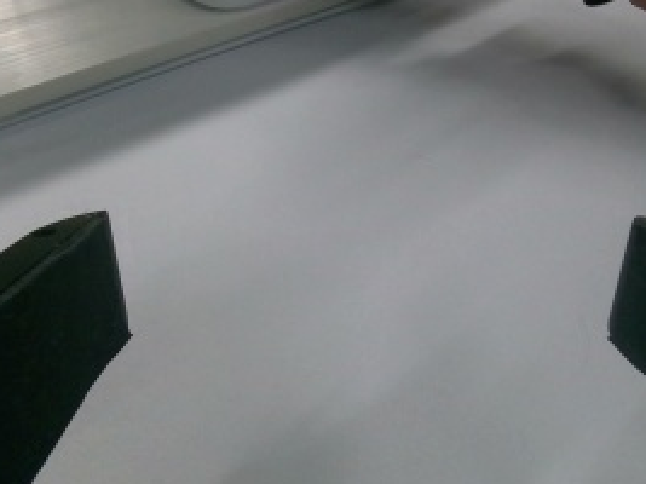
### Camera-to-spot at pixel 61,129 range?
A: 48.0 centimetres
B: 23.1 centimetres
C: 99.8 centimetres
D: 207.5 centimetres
B

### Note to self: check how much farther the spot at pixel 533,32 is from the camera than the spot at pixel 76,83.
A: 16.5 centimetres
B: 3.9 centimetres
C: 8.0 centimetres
C

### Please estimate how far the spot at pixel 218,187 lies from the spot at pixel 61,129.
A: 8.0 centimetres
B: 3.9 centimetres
A

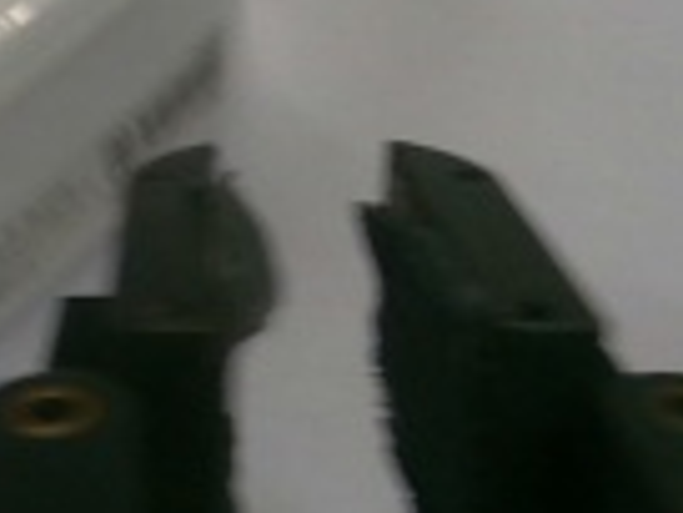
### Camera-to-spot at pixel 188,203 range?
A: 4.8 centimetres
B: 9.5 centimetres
B

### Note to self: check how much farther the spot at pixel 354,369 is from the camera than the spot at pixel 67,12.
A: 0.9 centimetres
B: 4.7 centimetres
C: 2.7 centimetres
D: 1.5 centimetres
B

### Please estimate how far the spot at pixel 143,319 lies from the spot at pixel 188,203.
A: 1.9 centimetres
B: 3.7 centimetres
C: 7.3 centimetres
A

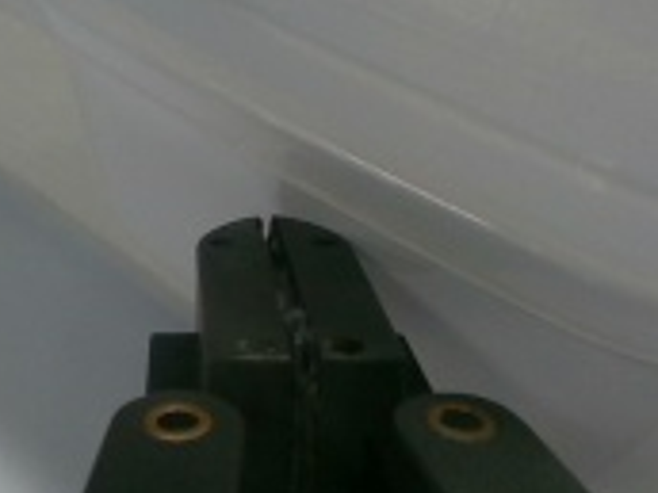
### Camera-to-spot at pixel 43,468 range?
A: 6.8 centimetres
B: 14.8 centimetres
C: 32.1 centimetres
B

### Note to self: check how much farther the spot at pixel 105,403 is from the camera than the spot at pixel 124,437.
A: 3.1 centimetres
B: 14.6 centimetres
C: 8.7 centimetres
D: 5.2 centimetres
C

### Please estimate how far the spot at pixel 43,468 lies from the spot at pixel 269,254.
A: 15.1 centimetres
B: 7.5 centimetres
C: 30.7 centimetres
B

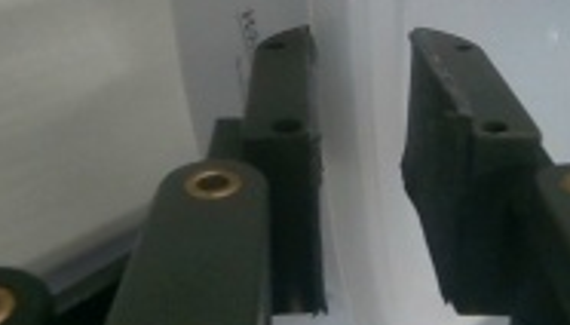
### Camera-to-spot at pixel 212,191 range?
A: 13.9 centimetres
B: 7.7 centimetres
B

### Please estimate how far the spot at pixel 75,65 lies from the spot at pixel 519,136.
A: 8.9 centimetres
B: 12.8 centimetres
B

